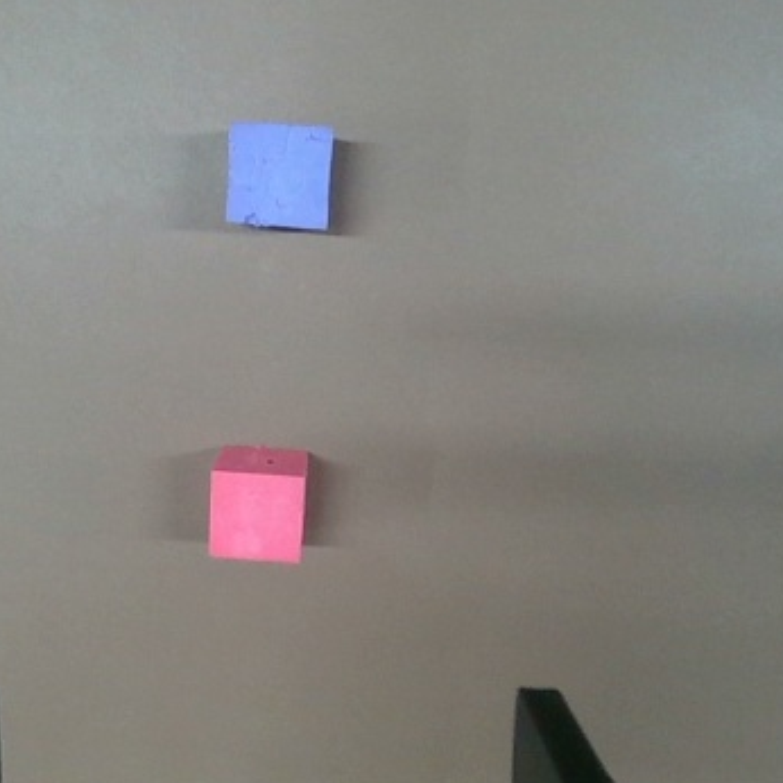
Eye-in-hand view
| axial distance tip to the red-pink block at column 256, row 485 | 0.397 meters. |
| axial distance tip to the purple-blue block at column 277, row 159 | 0.370 meters. |
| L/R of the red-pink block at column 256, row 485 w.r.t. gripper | Left. |
